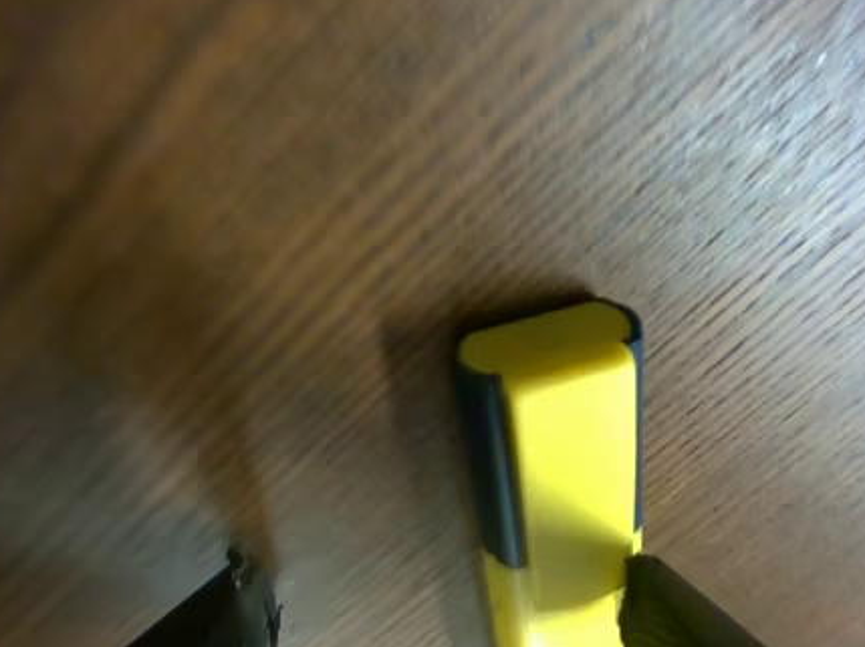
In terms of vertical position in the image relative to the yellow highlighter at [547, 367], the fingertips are further down.
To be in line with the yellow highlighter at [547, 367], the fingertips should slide 1 cm to the right.
